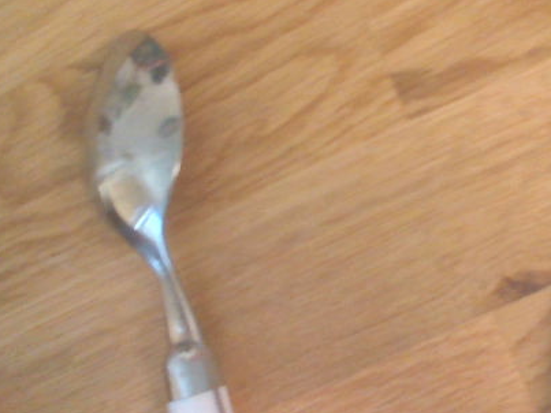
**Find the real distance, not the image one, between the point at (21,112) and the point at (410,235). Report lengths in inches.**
roughly 4.0 inches

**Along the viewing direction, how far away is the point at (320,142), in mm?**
Estimated at 201 millimeters.

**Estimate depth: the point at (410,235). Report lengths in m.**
Its depth is about 0.195 meters.

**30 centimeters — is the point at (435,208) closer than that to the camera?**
Yes

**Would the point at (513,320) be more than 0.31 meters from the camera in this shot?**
No

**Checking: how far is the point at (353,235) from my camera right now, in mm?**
Depth: 197 millimeters.

